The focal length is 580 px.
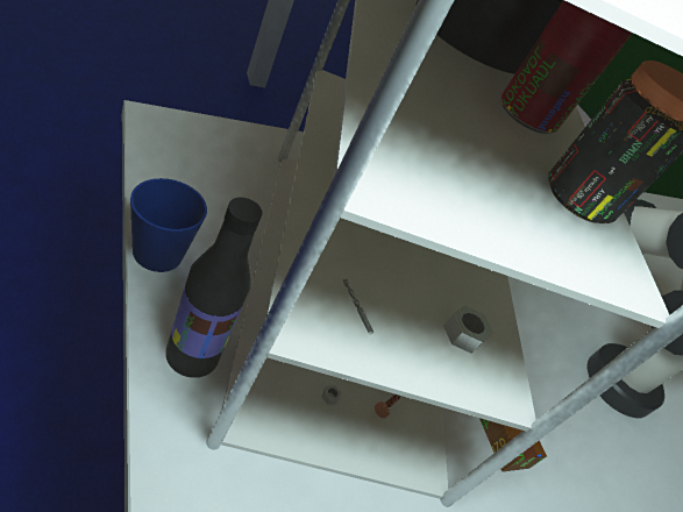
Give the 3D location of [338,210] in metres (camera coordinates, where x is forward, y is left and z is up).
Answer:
(0.361, 0.002, 0.029)

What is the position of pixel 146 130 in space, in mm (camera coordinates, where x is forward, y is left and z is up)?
(881, 297, 190)

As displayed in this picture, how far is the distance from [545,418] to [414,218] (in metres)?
0.25

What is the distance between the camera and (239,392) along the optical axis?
1.676 ft

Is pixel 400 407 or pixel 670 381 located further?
pixel 670 381

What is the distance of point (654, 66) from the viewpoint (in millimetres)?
430

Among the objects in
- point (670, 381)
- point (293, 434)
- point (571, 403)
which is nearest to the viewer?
point (571, 403)

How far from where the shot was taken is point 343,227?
2.053 ft

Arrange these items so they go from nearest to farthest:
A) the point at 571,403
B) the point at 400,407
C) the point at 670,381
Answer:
the point at 571,403
the point at 400,407
the point at 670,381

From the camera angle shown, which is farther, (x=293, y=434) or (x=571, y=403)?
(x=293, y=434)

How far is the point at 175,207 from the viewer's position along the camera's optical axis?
0.72 metres

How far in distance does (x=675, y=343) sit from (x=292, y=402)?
0.52 metres

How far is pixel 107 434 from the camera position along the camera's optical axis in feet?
4.32

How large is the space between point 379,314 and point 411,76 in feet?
0.98

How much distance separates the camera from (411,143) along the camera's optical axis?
0.46 m

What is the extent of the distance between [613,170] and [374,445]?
0.39 m

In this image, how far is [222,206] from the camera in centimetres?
83.3

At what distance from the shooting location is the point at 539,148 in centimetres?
54.3

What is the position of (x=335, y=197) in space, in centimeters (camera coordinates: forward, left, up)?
(35.4, 0.4, 3.6)

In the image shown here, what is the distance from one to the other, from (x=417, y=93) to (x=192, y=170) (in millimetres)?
445

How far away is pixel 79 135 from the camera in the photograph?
1.94 meters

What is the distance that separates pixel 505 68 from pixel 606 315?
22.16 inches
